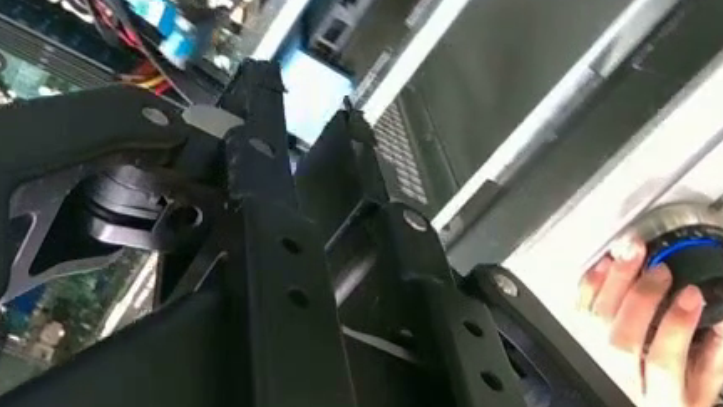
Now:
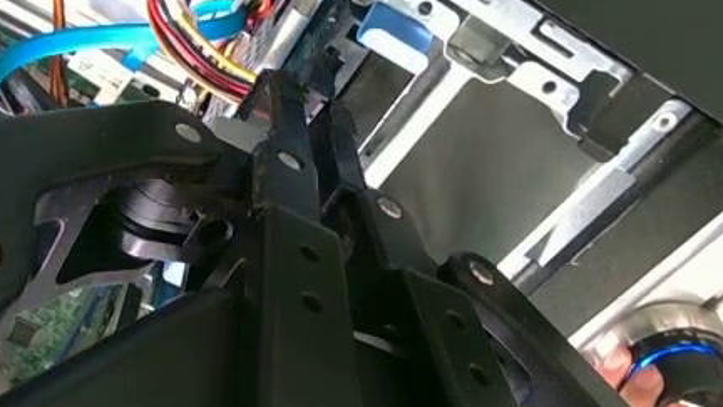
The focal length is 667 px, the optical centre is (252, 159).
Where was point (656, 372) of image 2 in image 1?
[666, 269]
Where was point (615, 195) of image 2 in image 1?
[672, 1]
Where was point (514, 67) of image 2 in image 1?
out of view
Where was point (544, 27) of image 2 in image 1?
out of view
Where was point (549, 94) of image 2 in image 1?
out of view
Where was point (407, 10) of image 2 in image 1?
out of view
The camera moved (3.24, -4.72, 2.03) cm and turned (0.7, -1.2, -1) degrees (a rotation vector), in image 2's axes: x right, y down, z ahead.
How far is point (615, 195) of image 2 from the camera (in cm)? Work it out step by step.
In image 1: (672, 1)
Lens distortion: small
Corrected for the turn = (672, 1) rotated by (-0.7, 1.2, 1) degrees = (693, 15)
Disparity in y = 15 - 195 = -180 px
Pixels from centre = 15 - 159 = -144 px
Depth = (focal length * move down - pixels from centre * move ahead) / disparity = (667 * (-4.72) - (-144) * 2.03) / (-180) = (-3148.24 - (-292.32)) / (-180) = -2855.92 / (-180) = 15.9 cm
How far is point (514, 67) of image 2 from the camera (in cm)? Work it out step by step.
In image 1: out of view, so can't triangulate
Depth by eye: about 15.4 cm
